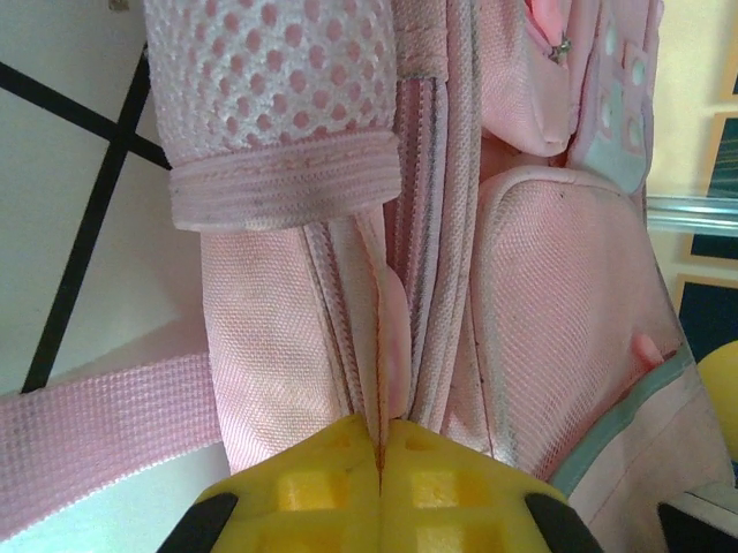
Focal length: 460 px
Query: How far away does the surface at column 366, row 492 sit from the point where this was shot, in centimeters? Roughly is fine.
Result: about 7 cm
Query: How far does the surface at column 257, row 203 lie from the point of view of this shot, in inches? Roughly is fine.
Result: about 3 in
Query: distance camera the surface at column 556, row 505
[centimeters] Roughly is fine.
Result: about 6 cm
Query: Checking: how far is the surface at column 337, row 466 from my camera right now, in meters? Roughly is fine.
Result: about 0.07 m
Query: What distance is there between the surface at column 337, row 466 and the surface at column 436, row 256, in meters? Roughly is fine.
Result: about 0.05 m
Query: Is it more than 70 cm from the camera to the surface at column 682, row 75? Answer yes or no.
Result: no
